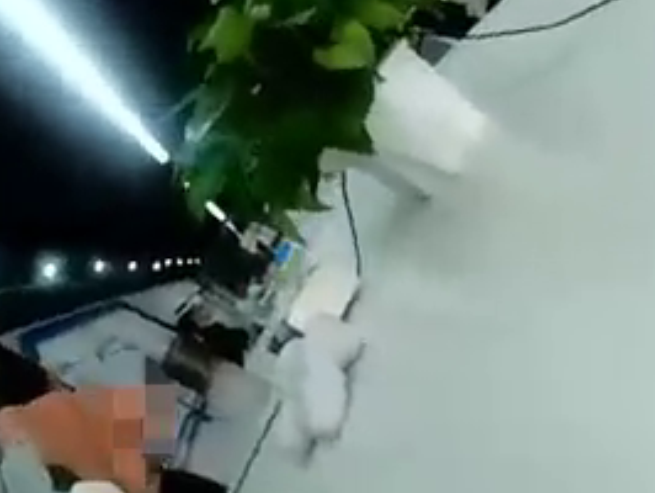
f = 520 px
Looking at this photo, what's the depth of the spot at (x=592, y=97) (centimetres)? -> About 33.1 cm.
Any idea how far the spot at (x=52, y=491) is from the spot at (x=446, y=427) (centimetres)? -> I get 19.7 cm.
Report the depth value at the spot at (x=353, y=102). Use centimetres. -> The depth is 46.9 cm.
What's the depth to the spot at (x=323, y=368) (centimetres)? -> The spot at (x=323, y=368) sits about 44.2 cm away.
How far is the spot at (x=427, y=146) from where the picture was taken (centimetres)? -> Estimated at 53.4 cm.
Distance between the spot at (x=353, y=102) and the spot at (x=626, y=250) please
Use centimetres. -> About 31.8 cm.
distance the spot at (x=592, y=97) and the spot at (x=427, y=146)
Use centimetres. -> They're about 21.8 cm apart.
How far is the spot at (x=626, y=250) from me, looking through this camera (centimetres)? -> Roughly 19.9 cm.
